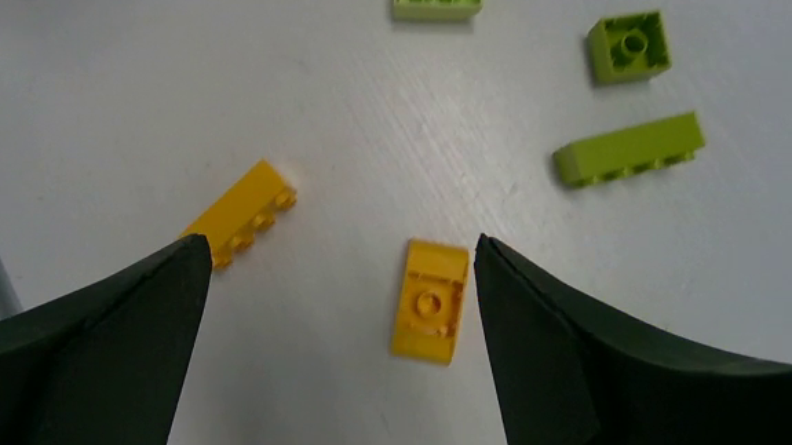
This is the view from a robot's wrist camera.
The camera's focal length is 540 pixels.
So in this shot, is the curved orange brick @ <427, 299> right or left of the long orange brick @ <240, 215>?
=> Right
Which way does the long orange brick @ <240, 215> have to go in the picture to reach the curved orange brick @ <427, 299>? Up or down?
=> Down
